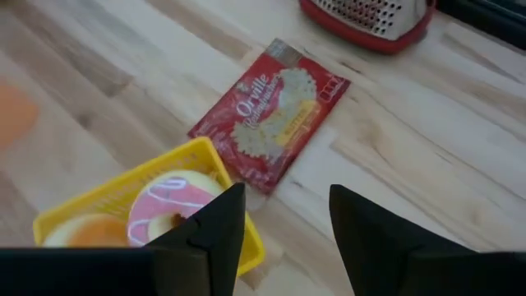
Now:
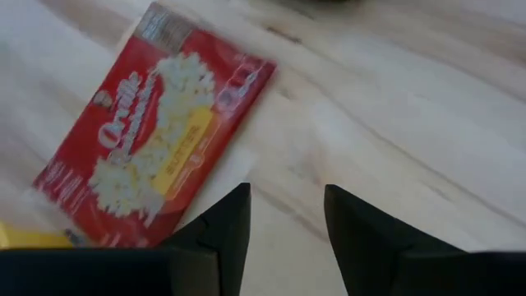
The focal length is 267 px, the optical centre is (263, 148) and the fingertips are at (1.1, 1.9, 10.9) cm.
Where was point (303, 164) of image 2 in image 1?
[366, 138]
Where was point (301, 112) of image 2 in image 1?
[363, 110]
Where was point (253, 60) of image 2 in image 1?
[338, 77]
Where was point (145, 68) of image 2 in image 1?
[271, 73]
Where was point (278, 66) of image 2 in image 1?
[351, 83]
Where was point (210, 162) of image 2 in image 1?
[314, 130]
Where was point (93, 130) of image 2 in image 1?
[233, 104]
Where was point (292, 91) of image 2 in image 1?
[358, 98]
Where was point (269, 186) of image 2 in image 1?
[346, 149]
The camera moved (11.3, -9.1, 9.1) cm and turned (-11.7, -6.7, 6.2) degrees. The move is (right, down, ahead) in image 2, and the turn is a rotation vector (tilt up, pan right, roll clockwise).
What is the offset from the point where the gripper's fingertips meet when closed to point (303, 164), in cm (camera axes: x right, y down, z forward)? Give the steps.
In image 1: (366, 138)
Lens distortion: small
Without the rotation = (366, 138) rotated by (11.7, 6.7, -6.2) degrees = (403, 66)
Disparity in x = 403 - 303 = 100 px
Pixels from centre = 403 - 263 = 140 px
Depth = (focal length × move right - pixels from centre × move ahead) / disparity = (267 × 11.3 - 140 × 9.1) / 100 = (3017.1 - 1274) / 100 = 1743.1 / 100 = 17.4 cm
Right of the camera = (x - centre x) × depth / focal length = (303 - 263) × 17.4 / 267 = 2.6 cm
Down from the camera = (y - centre y) × depth / focal length = (164 - 148) × 17.4 / 267 = 1.0 cm
From the fingertips = (right, down, depth) - fingertips = (2.6, 1.0, 17.4) - (1.1, 1.9, 10.9) = (1.5, -0.9, 6.5) cm
Is that point where the fingertips would close? no
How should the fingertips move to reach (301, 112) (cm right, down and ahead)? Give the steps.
In image 1: (363, 110)
Lens distortion: small
Without the rotation = (363, 110) rotated by (11.7, 6.7, -6.2) degrees = (399, 34)
Disparity in x = 399 - 301 = 98 px
Pixels from centre = 399 - 263 = 136 px
Depth = (focal length × move right - pixels from centre × move ahead) / disparity = (267 × 11.3 - 136 × 9.1) / 98 = (3017.1 - 1237.6) / 98 = 1779.5 / 98 = 18.2 cm
Right of the camera = (x - centre x) × depth / focal length = (301 - 263) × 18.2 / 267 = 2.6 cm
Down from the camera = (y - centre y) × depth / focal length = (112 - 148) × 18.2 / 267 = -2.5 cm
From the fingertips = (right, down, depth) - fingertips = (2.6, -2.5, 18.2) - (1.1, 1.9, 10.9) = (1.5, -4.4, 7.3) cm
Is that point where the fingertips would close? no
